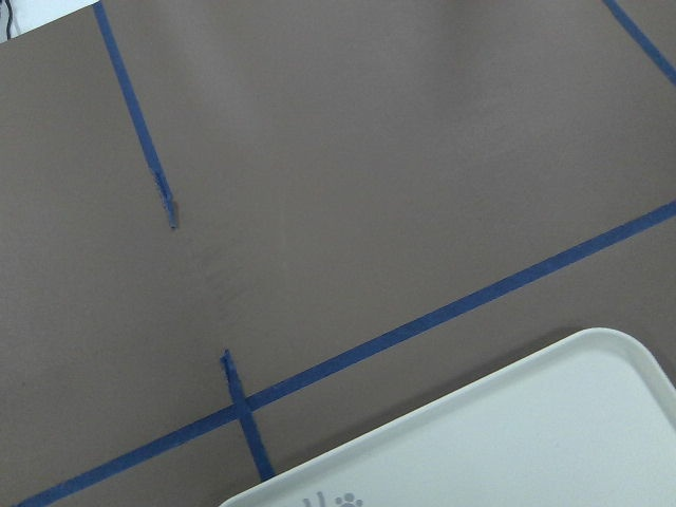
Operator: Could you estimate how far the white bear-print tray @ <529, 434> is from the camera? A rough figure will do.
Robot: ~31 cm.
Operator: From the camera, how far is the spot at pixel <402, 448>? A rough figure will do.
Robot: ~32 cm.
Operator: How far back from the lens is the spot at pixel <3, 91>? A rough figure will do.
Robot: ~45 cm.
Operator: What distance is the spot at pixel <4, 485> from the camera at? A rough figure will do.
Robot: ~34 cm.
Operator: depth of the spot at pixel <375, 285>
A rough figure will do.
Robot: ~35 cm.
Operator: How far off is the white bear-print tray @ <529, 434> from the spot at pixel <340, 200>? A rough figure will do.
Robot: ~21 cm.
